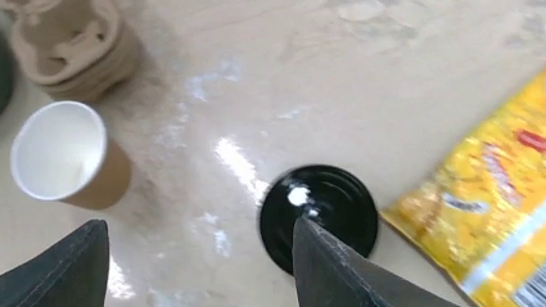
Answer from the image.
From the viewpoint of someone standing in front of the camera but facing away from the lens, on which side, right or left, does the black lid sit relative to the kraft cup? -> right
Shifting the gripper to the camera's left: is that moving closer to the kraft cup? -> yes
